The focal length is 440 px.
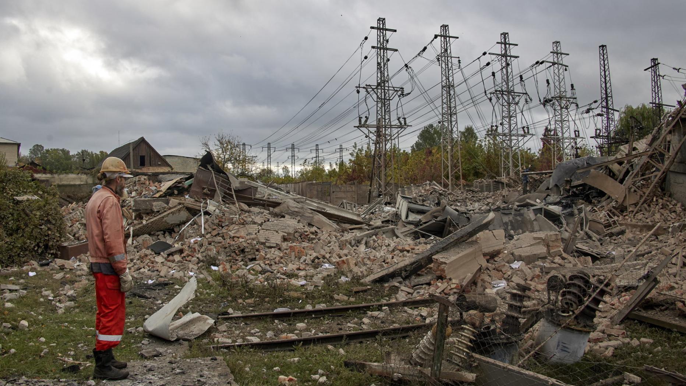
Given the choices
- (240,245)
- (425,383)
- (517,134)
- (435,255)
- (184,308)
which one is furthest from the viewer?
(517,134)

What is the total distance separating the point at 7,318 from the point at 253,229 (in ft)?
24.4

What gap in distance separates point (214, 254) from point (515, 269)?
7209 mm

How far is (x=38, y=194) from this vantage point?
416 inches

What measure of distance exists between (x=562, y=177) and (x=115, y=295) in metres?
20.1

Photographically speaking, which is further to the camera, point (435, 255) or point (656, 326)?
point (435, 255)

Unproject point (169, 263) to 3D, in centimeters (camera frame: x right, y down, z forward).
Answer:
(-418, 170, 1057)

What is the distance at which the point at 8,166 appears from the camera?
37.6ft

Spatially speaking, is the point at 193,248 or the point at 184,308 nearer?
the point at 184,308

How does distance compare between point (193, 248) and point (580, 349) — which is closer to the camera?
point (580, 349)

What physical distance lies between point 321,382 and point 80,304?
4809 millimetres

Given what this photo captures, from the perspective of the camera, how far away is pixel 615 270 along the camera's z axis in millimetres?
7699

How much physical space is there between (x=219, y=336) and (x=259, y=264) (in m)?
4.65

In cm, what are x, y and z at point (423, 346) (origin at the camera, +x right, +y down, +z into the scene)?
(75, 144, 413)

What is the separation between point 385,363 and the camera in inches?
167

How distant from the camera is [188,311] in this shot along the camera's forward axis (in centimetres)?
678

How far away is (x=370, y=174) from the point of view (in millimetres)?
49281

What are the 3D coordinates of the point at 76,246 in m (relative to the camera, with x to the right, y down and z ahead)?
(-6.57, 1.33, 10.83)

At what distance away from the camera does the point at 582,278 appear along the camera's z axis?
4.14 m

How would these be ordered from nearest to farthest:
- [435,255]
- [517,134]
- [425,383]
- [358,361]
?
1. [425,383]
2. [358,361]
3. [435,255]
4. [517,134]

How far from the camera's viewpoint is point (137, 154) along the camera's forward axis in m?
40.4

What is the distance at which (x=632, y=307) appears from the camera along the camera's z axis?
5578mm

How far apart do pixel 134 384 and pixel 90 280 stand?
19.7 feet
